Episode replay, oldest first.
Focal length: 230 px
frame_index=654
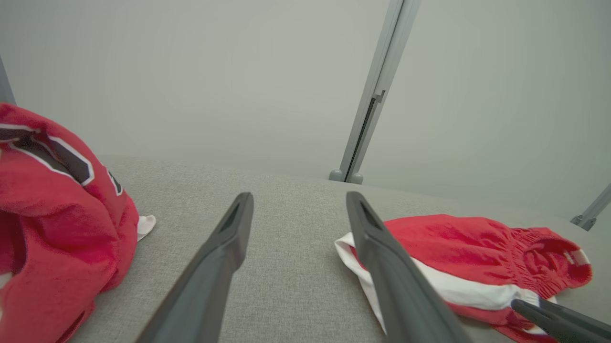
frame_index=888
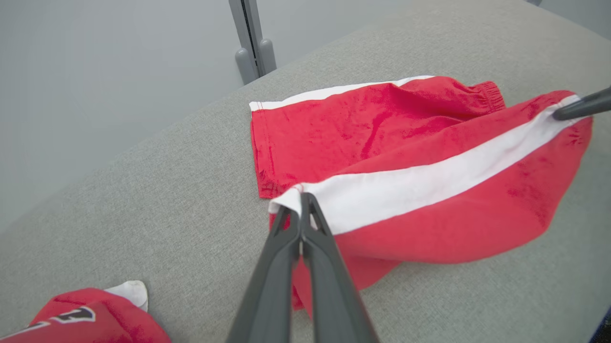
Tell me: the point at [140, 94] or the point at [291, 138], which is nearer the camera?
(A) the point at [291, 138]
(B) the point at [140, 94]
A
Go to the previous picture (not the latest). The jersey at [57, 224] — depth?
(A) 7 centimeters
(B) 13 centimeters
B
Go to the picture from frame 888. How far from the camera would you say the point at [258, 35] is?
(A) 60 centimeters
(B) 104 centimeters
A
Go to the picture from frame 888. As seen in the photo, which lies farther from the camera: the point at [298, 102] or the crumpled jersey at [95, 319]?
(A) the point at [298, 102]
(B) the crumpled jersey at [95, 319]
A
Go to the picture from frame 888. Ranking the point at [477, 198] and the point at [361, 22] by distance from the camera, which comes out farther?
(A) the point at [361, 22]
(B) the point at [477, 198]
A
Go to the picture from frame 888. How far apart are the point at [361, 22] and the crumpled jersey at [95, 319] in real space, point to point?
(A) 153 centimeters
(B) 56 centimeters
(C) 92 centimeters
C
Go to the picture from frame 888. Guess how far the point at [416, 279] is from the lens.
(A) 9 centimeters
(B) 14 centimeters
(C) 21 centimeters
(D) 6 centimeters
C
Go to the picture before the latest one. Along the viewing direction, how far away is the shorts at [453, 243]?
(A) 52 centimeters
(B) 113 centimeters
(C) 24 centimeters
C
